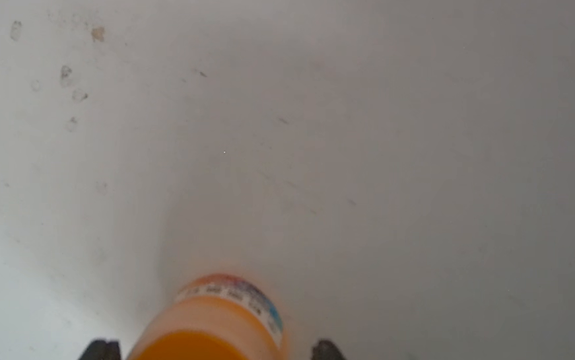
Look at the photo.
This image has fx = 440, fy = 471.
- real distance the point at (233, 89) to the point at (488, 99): 6 cm
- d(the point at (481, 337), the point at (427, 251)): 2 cm
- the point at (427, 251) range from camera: 12 cm
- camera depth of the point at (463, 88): 11 cm
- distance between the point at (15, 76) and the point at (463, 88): 12 cm
